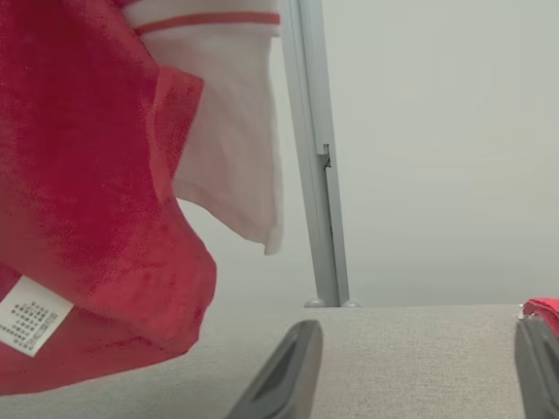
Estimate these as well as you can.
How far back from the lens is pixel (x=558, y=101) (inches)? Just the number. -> 25.2
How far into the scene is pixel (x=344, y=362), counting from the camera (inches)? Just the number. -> 15.1
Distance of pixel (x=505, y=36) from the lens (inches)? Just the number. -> 25.6
